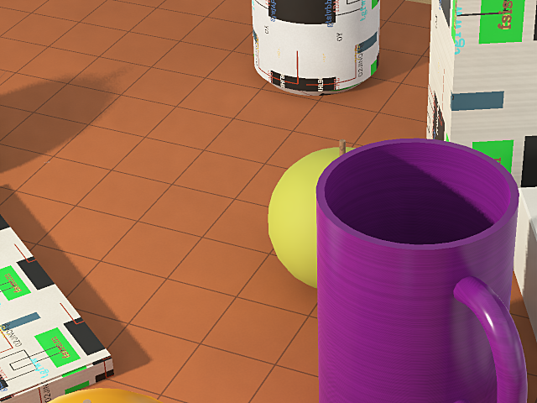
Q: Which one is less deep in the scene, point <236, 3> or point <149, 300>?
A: Point <149, 300>
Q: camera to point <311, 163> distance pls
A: Approx. 57.4 cm
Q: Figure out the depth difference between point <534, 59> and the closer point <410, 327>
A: Approx. 9.7 cm
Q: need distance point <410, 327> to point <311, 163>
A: Approx. 12.4 cm
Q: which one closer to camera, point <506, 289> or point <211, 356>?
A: Point <506, 289>
